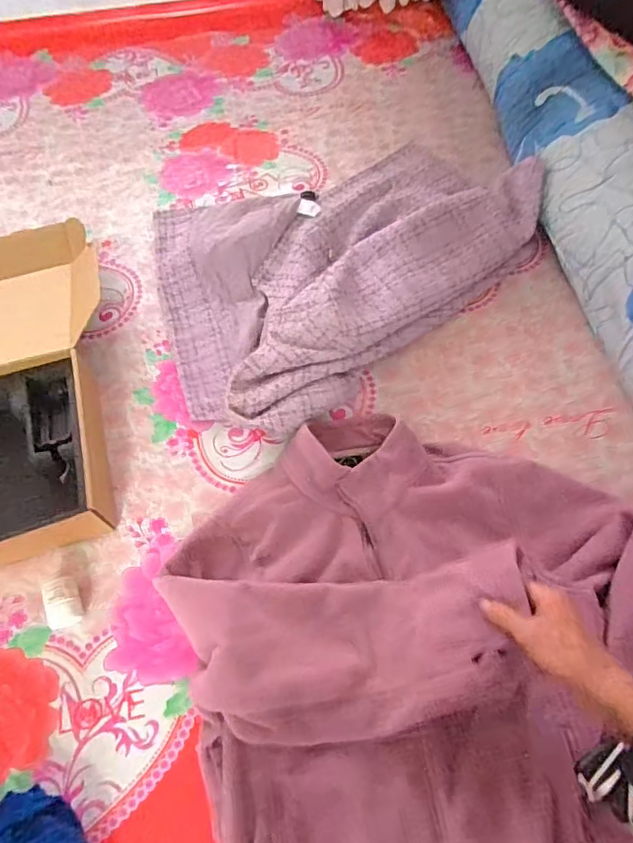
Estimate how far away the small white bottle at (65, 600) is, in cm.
65.4
